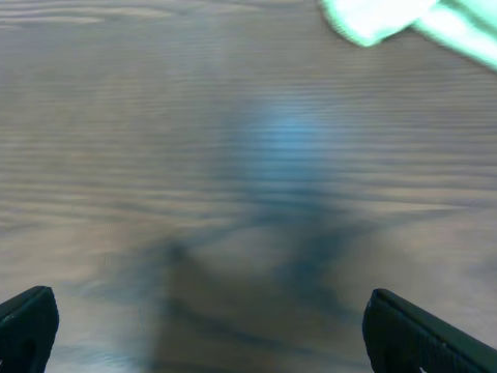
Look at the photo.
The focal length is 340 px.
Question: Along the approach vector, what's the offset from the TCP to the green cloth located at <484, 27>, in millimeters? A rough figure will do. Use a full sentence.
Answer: The approach depth from the fingertips to the green cloth is about 189 millimetres.

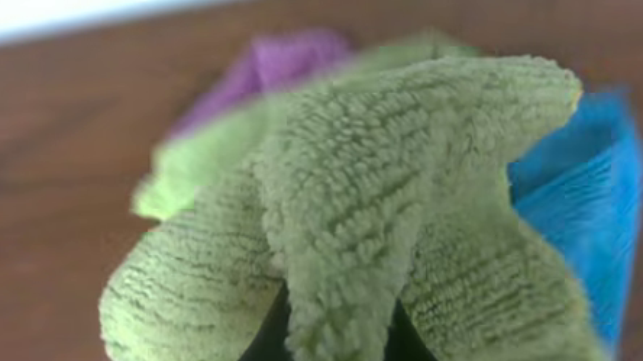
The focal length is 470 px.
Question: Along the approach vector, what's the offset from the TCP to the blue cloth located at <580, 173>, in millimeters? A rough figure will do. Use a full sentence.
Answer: The approach depth from the fingertips to the blue cloth is about 151 millimetres.

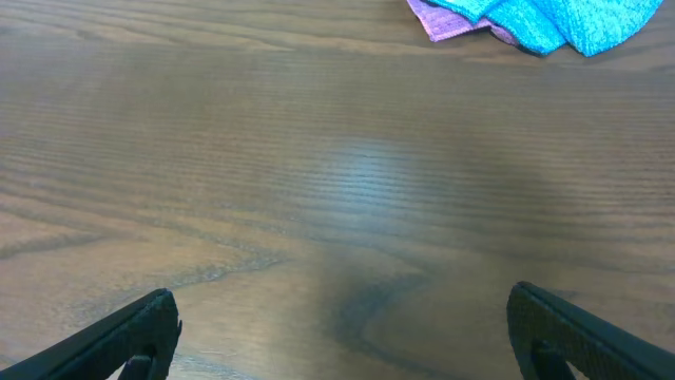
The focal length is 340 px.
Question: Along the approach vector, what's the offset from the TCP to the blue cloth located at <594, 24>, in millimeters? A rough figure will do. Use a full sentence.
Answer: The approach depth from the fingertips to the blue cloth located at <594, 24> is about 214 millimetres.

